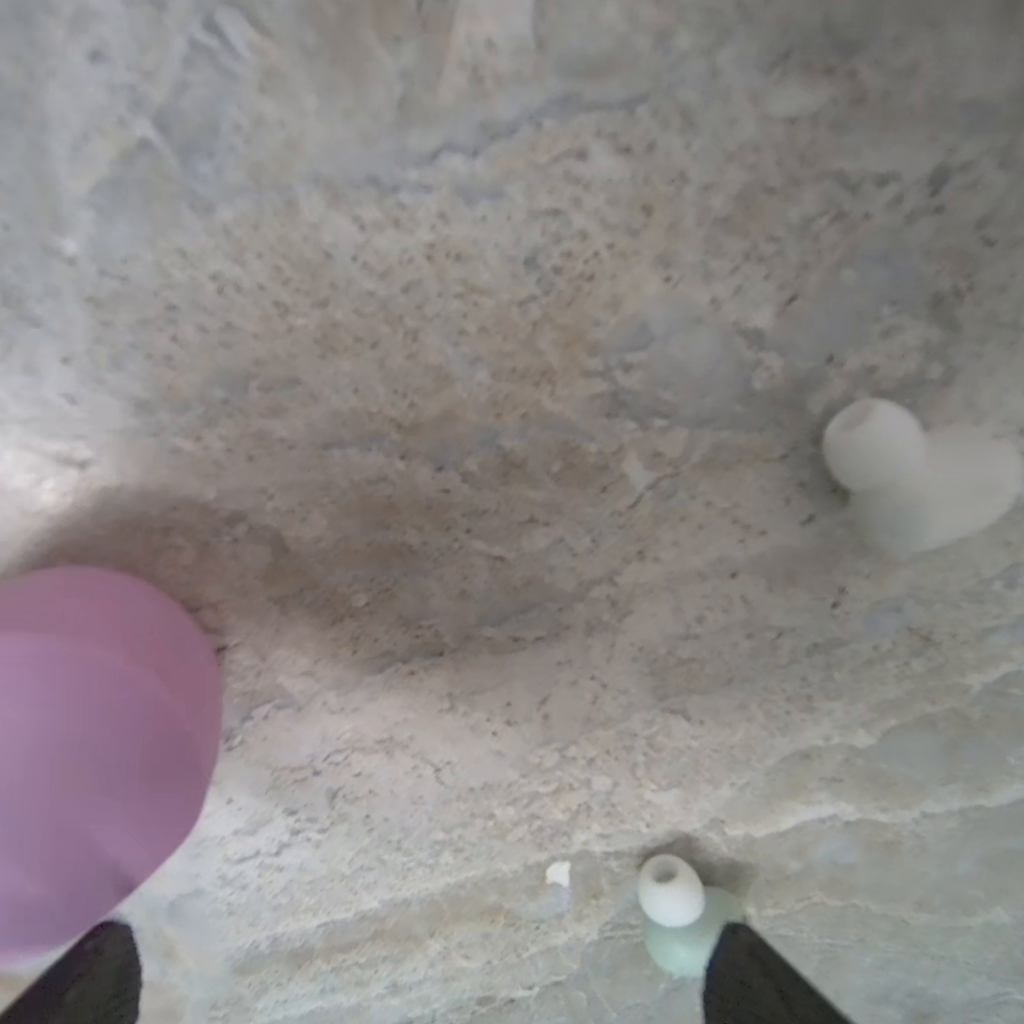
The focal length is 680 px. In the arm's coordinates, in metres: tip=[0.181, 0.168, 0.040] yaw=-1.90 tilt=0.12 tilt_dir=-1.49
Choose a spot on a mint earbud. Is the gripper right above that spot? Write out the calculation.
Mint earbud: at (680, 929)
Going straight down, the gripper lands at: (397, 786)
Gap right in the image ≈ 0.056 m
Gap up in the image ≈ -0.031 m
Image right, in the arm's axes = (cos(yaw), sin(yaw)) = (cos(-1.90), sin(-1.90)) = (-0.323, -0.946)
Image up, in the arm's axes = (-sin(yaw), cos(yaw)) = (0.946, -0.323)
Move = gap right · image right + gap up · image up = 0.056 · (-0.323, -0.946) + (-0.031) · (0.946, -0.323) = (-0.047, -0.043) m
Target = tip + move = (0.181, 0.168) + (-0.047, -0.043) = (0.134, 0.125) m
Distance to move = √((-0.047)² + (-0.043)²) = 0.064 m
Lined up (within 0.02 m)? 0.064 ≥ 0.02, so no
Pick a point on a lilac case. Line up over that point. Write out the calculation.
Lilac case: at (10, 761)
Going straight down, the gripper lands at: (397, 786)
Gap right in the image ≈ -0.049 m
Gap up in the image ≈ 0.032 m
Image right, in the arm's axes = (cos(yaw), sin(yaw)) = (cos(-1.90), sin(-1.90)) = (-0.323, -0.946)
Image up, in the arm's axes = (-sin(yaw), cos(yaw)) = (0.946, -0.323)
Move = gap right · image right + gap up · image up = -0.049 · (-0.323, -0.946) + 0.032 · (0.946, -0.323) = (0.046, 0.036) m
Target = tip + move = (0.181, 0.168) + (0.046, 0.036) = (0.227, 0.204) m
Distance to move = √(0.046² + 0.036²) = 0.058 m
Lined up to begin with (within 0.02 m)? 0.058 ≥ 0.02, so no
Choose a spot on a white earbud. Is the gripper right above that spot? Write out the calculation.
White earbud: at (923, 481)
Going straight down, the gripper lands at: (397, 786)
Gap right in the image ≈ 0.074 m
Gap up in the image ≈ 0.057 m
Image right, in the arm's axes = (cos(yaw), sin(yaw)) = (cos(-1.90), sin(-1.90)) = (-0.323, -0.946)
Image up, in the arm's axes = (-sin(yaw), cos(yaw)) = (0.946, -0.323)
Move = gap right · image right + gap up · image up = 0.074 · (-0.323, -0.946) + 0.057 · (0.946, -0.323) = (0.030, -0.088) m
Target = tip + move = (0.181, 0.168) + (0.030, -0.088) = (0.211, 0.080) m
Distance to move = √(0.030² + (-0.088)²) = 0.093 m
Lined up (within 0.02 m)? 0.093 ≥ 0.02, so no
